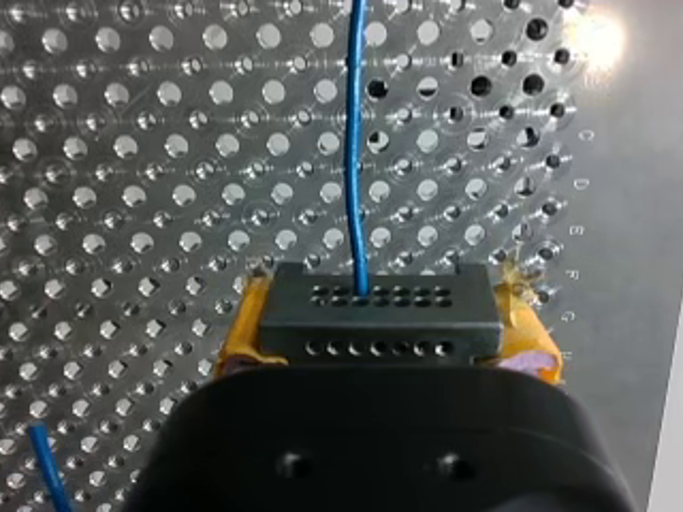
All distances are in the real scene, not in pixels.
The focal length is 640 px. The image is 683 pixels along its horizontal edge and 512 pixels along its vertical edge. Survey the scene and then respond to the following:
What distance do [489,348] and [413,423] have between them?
36 millimetres

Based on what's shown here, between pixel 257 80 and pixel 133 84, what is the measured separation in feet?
0.155

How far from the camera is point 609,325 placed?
303mm

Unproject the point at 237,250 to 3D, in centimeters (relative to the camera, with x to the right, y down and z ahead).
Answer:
(-4.5, -0.2, 28.2)

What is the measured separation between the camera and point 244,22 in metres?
0.247

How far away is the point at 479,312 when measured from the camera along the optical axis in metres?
0.112

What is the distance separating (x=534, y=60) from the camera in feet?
0.852

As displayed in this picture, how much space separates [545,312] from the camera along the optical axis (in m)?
0.303

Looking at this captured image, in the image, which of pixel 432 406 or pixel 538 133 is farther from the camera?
pixel 538 133

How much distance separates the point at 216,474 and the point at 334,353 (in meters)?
0.042

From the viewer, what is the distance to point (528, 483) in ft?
0.229

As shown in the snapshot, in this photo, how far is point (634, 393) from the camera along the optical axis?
316mm

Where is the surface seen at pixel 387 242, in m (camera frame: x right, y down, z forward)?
(0.021, -0.006, 0.287)

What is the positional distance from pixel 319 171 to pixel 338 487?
8.16 inches

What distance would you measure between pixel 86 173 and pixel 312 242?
0.095m

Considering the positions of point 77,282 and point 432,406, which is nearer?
point 432,406

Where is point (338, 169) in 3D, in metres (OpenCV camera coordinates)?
(-0.001, -0.036, 0.270)

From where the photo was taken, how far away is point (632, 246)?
289mm

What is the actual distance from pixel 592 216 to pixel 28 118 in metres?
0.239

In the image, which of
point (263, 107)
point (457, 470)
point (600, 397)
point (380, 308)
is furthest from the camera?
point (600, 397)

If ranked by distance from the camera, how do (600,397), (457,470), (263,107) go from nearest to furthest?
(457,470), (263,107), (600,397)

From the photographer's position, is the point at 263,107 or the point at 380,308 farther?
the point at 263,107

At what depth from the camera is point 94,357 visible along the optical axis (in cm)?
30.0
